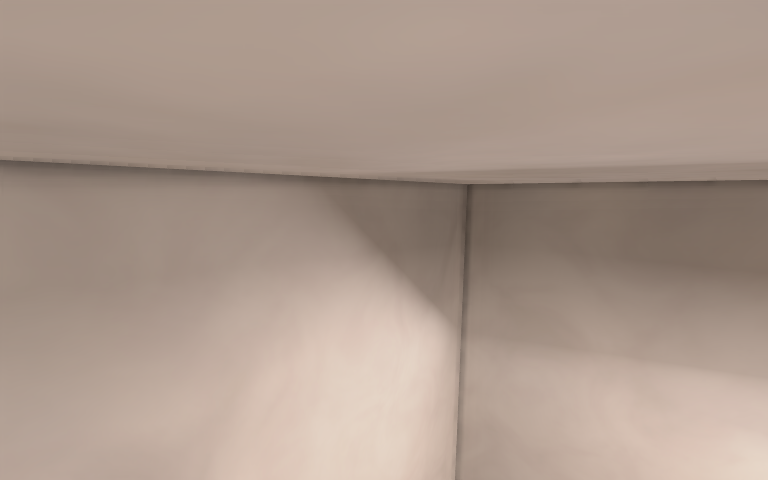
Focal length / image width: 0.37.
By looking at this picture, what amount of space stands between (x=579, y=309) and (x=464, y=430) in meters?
1.04

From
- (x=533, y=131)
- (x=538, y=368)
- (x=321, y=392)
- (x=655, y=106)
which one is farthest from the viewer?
(x=538, y=368)

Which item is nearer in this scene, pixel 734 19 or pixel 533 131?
pixel 734 19

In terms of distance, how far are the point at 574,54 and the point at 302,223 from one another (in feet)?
2.25

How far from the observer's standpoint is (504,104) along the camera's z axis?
5.06 inches

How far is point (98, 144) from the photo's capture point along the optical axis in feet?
0.77

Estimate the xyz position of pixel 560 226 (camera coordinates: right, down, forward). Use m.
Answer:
(0.832, -0.064, 1.414)

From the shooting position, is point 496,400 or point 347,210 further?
point 496,400

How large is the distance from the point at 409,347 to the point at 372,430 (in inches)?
12.84

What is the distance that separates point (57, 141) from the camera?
0.22 metres

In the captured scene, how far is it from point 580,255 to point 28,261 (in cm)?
168.6

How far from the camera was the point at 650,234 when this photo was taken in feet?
4.05

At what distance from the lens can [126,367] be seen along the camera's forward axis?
0.46 metres

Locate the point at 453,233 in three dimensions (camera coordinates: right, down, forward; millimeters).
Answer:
(355, -33, 1533)

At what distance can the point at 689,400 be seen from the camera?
1236 millimetres

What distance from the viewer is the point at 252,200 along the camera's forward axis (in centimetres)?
61.0

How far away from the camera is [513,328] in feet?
5.25

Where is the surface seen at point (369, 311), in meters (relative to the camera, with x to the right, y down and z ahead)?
(-0.048, 0.234, 0.983)

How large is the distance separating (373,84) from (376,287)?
0.93 meters

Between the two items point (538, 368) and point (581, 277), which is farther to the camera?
point (538, 368)

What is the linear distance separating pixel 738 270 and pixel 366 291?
1376mm

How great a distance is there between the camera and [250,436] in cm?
65.5

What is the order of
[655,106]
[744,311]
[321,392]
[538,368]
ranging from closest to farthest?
[655,106] → [321,392] → [744,311] → [538,368]
